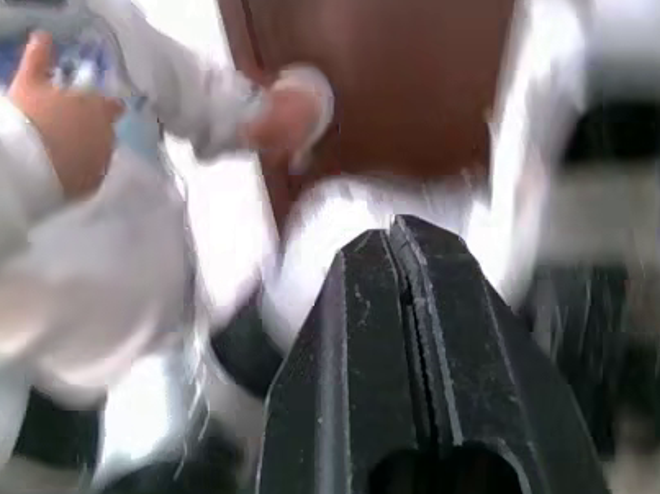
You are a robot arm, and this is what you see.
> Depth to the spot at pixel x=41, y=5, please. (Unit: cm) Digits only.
59.6
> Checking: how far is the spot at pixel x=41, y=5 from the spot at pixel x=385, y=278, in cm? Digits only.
63.3
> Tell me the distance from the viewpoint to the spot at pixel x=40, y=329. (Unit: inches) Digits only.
20.8
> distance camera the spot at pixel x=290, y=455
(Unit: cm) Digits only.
6.2
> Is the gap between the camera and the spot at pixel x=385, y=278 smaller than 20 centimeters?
Yes.
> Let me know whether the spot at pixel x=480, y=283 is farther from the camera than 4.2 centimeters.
Yes.
